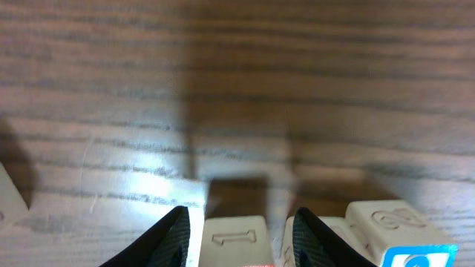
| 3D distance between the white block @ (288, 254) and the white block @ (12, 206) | 12 cm |
